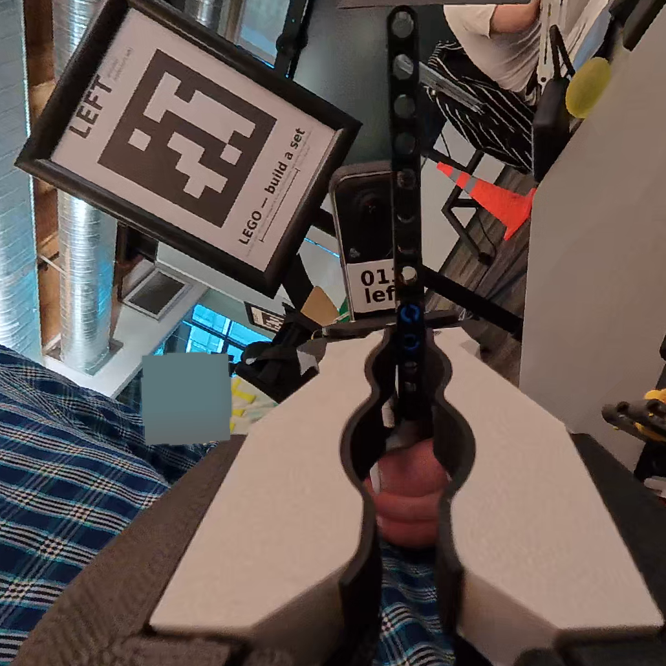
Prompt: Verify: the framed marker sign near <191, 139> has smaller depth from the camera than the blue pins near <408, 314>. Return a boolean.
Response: false

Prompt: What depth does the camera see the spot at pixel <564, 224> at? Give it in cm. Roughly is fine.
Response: Estimated at 41 centimetres.

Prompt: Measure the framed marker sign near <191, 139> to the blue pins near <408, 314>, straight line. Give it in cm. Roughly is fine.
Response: Around 60 centimetres.

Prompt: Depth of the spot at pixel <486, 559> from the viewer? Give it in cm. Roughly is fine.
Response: Maybe 7 centimetres.

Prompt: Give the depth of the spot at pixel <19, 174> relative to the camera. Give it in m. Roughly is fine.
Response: 3.50 metres, roughly.

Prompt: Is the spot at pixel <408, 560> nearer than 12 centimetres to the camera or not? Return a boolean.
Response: false

